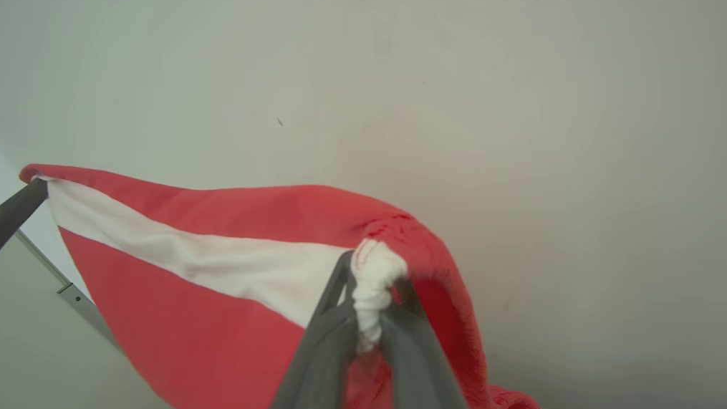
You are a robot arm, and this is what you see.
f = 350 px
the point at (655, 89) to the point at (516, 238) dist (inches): 6.0
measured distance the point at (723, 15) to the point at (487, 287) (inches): 10.6
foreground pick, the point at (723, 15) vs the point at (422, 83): point at (723, 15)
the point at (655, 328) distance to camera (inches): 11.3
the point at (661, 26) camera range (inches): 8.5
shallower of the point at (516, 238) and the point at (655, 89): point at (655, 89)
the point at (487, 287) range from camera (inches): 14.3
